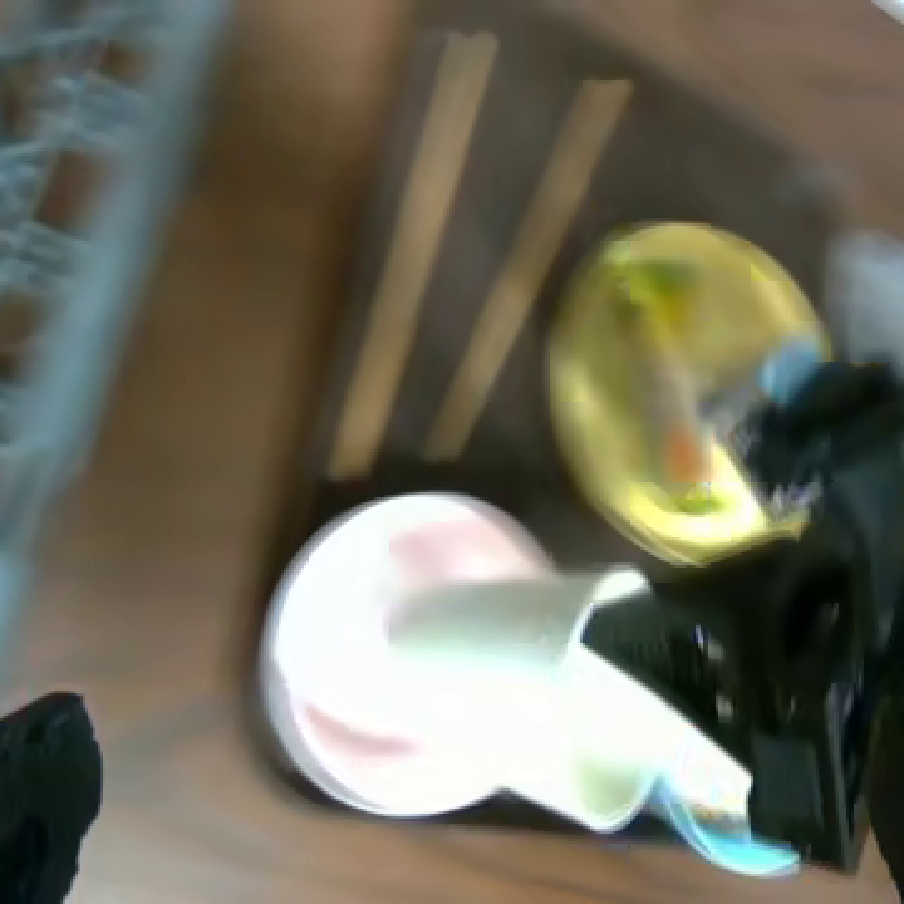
### Check whether the plate at x=634, y=327 lies right of the TCP.
Yes.

### Give the horizontal offset in the image from the fingertips to the blurred green-and-orange wrapper at x=676, y=440. (in cm)
right: 10.6

### What's the along-axis gap between the gripper tips and the blurred green-and-orange wrapper at x=676, y=440 in cm? Just the number.
32.0

### what's the forward distance to the plate at x=634, y=327 from the fingertips along the gripper's pointing direction
(in cm) Just the number.
34.3

